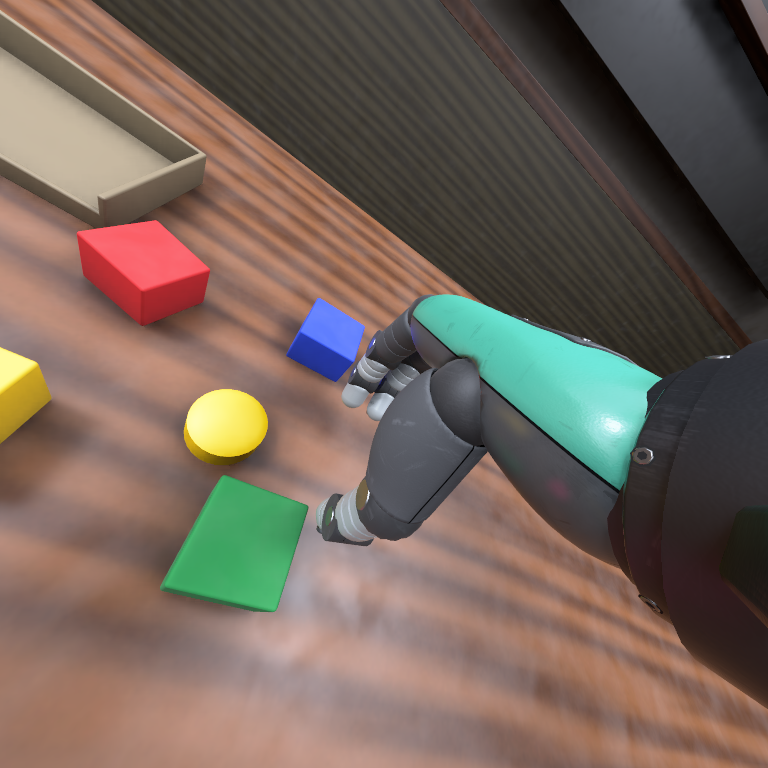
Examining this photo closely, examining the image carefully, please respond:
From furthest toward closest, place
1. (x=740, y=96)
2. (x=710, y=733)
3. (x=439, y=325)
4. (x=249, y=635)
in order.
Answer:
(x=740, y=96) > (x=710, y=733) > (x=249, y=635) > (x=439, y=325)

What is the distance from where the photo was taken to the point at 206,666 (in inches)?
6.34

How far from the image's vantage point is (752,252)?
4.505 feet

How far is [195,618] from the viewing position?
0.550 feet

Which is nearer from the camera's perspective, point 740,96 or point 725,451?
point 725,451

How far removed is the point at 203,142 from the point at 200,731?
0.558 meters

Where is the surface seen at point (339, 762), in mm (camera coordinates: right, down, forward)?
(-25, 214, 171)

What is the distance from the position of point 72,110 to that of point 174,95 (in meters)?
0.170

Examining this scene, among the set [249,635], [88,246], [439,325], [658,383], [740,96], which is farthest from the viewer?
[740,96]

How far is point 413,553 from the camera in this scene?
0.262 meters

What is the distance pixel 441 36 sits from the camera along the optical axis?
113.5cm

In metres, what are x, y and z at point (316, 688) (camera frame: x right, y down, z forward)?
(-0.040, 0.183, 0.181)

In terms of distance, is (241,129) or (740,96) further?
(740,96)

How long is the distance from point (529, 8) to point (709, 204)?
1047mm

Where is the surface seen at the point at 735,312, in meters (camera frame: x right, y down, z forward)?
(2.024, -0.412, 1.741)

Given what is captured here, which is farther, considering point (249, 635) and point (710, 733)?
point (710, 733)

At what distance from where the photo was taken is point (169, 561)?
17.4 centimetres

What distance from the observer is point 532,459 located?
73mm

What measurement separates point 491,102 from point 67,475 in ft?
5.689

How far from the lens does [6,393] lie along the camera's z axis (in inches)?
5.70

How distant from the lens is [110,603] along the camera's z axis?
6.04 inches

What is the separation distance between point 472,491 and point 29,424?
1.178ft

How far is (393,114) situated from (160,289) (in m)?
1.575
